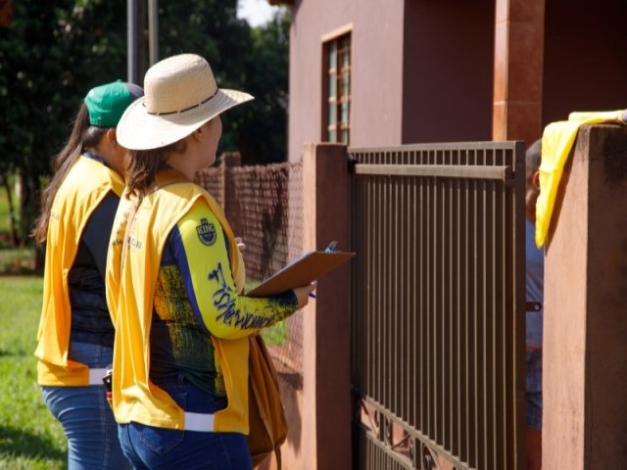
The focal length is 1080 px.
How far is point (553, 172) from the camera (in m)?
2.889
